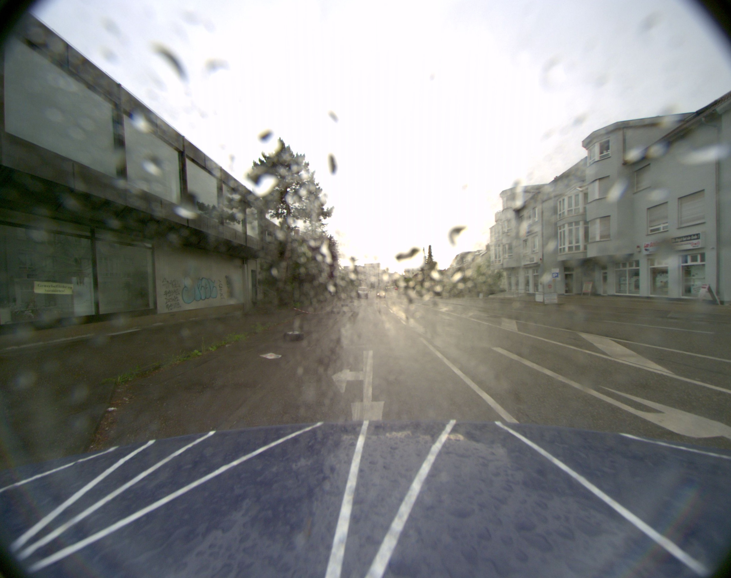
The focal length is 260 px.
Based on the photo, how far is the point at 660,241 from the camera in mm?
15517

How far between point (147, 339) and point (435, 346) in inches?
344

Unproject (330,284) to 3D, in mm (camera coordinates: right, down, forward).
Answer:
(-4922, -1029, 34484)

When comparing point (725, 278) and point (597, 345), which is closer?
point (597, 345)

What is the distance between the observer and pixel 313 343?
808 cm

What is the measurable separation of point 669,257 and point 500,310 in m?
9.85

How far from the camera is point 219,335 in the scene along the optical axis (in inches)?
346

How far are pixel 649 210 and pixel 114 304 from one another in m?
29.3

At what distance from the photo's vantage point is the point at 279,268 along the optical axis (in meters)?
21.3

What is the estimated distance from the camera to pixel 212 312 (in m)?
13.7

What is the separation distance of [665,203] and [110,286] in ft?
94.2

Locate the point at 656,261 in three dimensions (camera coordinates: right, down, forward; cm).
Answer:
(1823, -188, 1614)

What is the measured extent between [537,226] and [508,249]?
5.28 meters

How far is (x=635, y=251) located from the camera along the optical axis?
57.4 feet

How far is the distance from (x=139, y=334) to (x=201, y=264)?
5.01 meters

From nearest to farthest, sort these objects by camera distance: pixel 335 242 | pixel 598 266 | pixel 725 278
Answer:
pixel 725 278 → pixel 598 266 → pixel 335 242

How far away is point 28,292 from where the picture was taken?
7.24m

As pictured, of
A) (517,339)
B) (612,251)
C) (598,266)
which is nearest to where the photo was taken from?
(517,339)

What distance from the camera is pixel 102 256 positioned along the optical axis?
31.8ft

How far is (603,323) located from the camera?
1001 centimetres

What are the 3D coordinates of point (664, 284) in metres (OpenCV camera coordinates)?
(18.43, -0.45, 15.93)

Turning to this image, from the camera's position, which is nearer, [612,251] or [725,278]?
[725,278]

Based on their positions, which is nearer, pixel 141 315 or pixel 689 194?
pixel 141 315
